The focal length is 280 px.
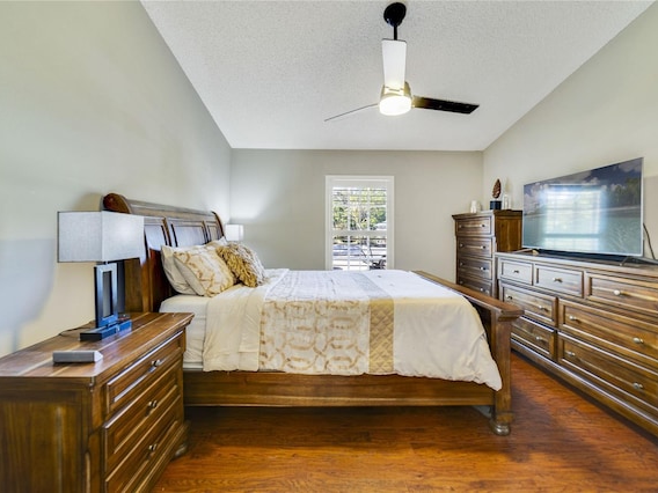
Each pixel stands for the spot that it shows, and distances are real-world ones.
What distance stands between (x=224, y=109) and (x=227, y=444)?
10.4 ft

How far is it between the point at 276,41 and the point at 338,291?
6.62 ft

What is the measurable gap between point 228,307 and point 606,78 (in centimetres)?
344

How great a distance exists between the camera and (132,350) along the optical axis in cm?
109

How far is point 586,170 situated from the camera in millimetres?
2306

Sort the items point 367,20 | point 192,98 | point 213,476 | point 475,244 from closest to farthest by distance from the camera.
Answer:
point 213,476 → point 367,20 → point 192,98 → point 475,244

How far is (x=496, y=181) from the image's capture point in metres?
3.82

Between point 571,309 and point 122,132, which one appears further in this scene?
point 571,309

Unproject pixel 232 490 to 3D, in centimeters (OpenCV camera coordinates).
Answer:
(-46, 117, 134)

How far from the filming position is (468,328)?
1.68 m

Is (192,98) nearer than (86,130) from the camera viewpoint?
No

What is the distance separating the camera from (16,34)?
117 cm

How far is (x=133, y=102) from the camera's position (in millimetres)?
1918

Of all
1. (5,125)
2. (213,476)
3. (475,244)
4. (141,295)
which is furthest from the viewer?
(475,244)

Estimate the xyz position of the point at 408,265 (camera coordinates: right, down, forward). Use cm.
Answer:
(123, 29, 429)

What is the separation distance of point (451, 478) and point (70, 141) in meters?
2.57

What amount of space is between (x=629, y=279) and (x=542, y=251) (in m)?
1.18

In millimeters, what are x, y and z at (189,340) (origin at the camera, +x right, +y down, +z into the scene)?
(-846, 572, 1698)

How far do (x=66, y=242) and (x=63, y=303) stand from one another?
51 cm

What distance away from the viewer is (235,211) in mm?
4168

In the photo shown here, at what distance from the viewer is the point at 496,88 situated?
281 centimetres

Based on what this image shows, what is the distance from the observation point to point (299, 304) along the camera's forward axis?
173 centimetres
